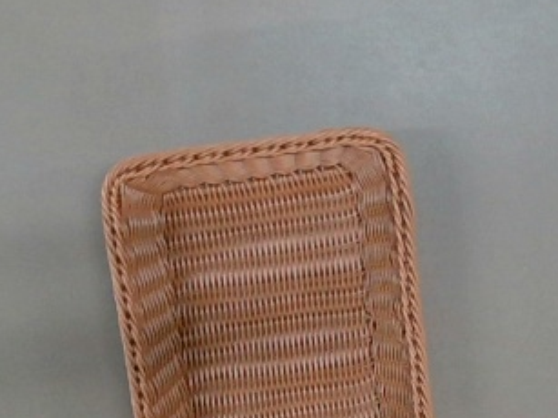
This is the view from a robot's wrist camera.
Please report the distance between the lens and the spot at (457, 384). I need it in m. About 0.634m.
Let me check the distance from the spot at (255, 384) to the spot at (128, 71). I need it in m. About 0.299m.
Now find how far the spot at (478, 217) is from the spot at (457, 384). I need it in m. About 0.155m.
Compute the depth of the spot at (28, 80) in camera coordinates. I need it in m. About 0.614m.
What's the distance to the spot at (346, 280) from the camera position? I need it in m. About 0.624m.
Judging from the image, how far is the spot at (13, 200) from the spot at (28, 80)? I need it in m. About 0.105m.
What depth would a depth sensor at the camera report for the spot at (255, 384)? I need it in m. About 0.639m.
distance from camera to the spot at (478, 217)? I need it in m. About 0.616m.
